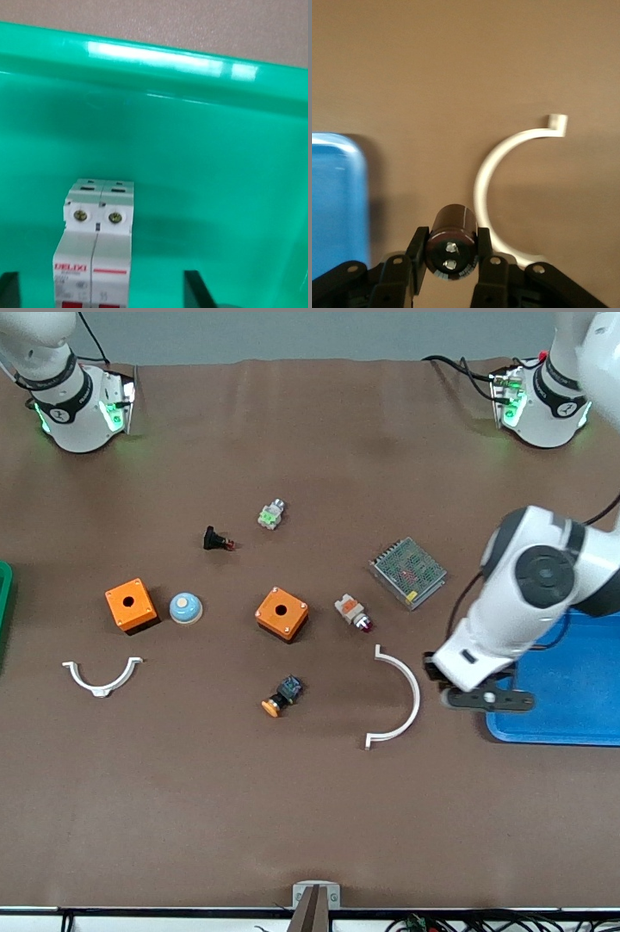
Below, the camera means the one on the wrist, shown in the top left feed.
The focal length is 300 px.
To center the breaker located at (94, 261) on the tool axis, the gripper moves zero centimetres left and two centimetres up.
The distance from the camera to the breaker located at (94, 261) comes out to fourteen centimetres.
